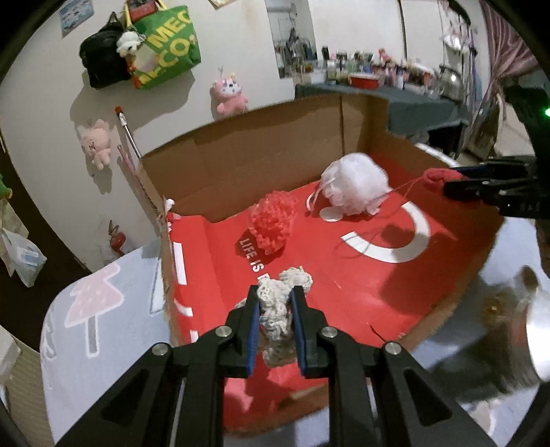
- So how far away from us is the surface at (425, 344) in this picture, in cm? No need to be exact. Number only.
= 14
- What's the depth of the surface at (191, 257) in this frame, in cm? No need to be exact. Number only.
= 22
- The surface at (240, 314) — depth, in cm? No need to be exact. Number only.
= 9
- Ranking the surface at (334, 73) and the red printed floor at pixel (395, 292) by distance from the camera, which comes out farther?
= surface at (334, 73)
- What's the z-distance of the surface at (389, 76) from the camera, in cm? No need to be exact. Number only.
= 90
- What's the length of the vector from the surface at (119, 351) to the red printed floor at pixel (395, 292), in cm? No need to be exact. Number only.
= 32
- Taking depth into account, what's the distance between the surface at (425, 344) and the surface at (191, 257), in cm? No need to be exact. Number only.
= 26
